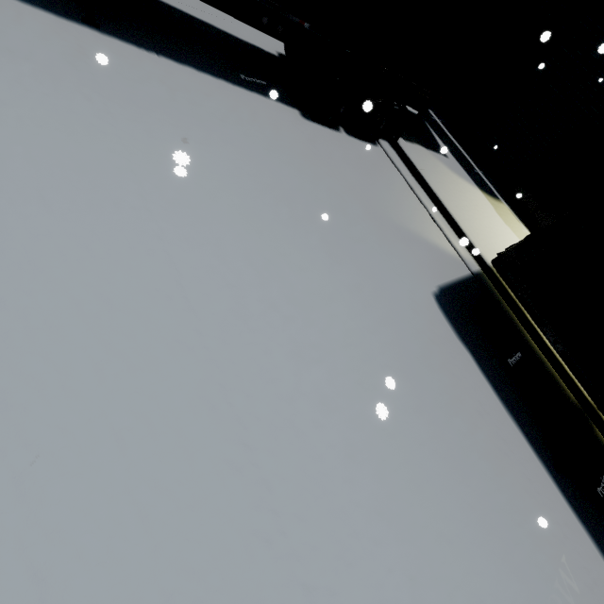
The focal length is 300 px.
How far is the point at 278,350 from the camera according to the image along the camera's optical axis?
368 centimetres

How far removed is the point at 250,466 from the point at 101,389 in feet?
5.04

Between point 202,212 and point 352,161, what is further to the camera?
point 352,161

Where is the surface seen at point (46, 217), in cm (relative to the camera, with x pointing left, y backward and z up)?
(265, -313, 88)

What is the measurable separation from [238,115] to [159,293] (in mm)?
4132

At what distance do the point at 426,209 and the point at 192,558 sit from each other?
7824mm

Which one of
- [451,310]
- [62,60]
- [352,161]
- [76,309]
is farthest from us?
[352,161]

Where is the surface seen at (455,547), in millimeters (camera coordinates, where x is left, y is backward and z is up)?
(-1794, -3533, -2876)

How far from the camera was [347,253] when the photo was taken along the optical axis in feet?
17.1

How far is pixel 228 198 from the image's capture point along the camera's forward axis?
4500mm

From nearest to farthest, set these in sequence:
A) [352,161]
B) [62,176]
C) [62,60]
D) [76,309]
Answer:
[76,309], [62,176], [62,60], [352,161]

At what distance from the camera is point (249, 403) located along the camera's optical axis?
3205 mm

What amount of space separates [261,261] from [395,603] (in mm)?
4018

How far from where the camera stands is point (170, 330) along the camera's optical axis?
3.19 m

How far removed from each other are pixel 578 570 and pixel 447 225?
659 centimetres

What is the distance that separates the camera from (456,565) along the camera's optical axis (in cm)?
343

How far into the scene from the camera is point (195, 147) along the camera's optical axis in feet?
15.4

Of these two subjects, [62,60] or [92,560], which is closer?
[92,560]

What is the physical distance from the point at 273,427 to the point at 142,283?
210 centimetres

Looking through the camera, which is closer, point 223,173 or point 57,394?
point 57,394

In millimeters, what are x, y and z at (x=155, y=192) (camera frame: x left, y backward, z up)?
(1911, -3934, 1420)

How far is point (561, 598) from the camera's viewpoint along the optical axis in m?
3.90

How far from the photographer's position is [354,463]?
3.45 m
